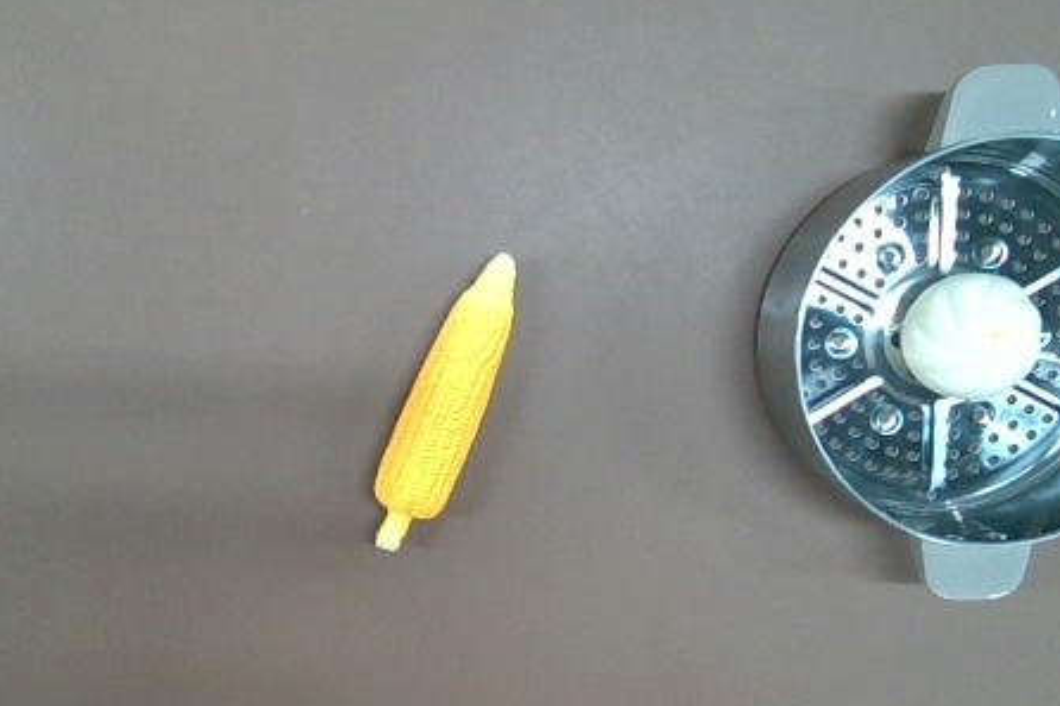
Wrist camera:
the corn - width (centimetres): 5
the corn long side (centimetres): 21
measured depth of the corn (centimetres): 59
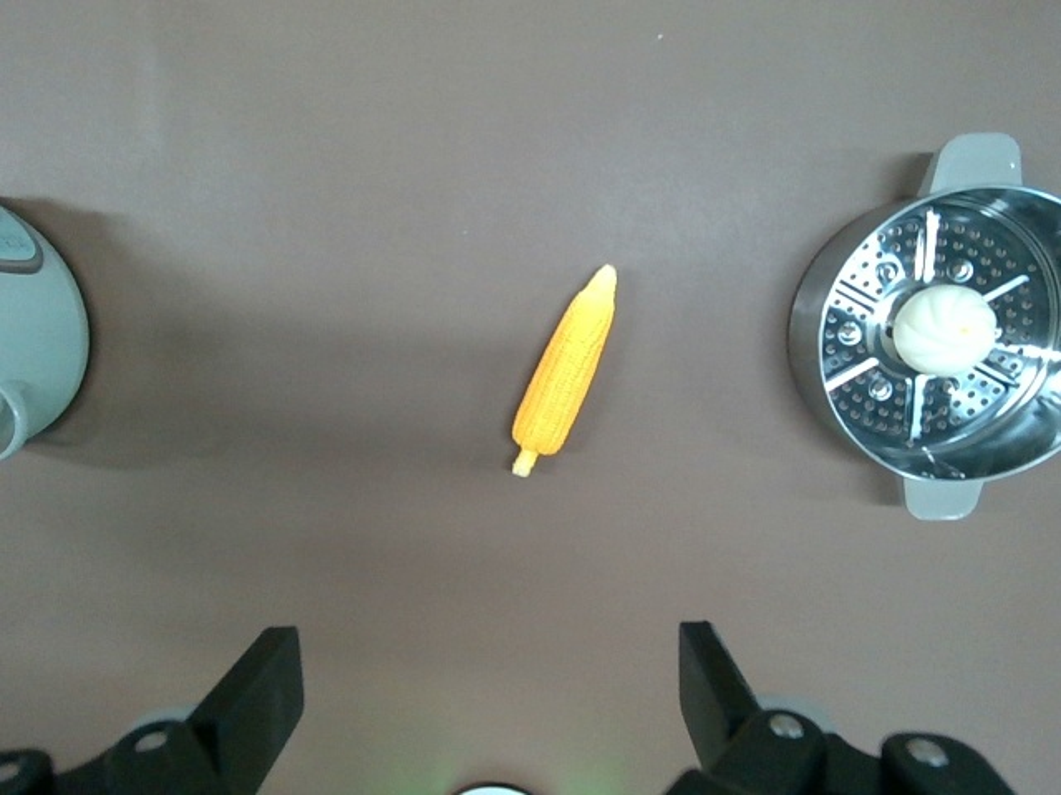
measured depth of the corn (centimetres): 57
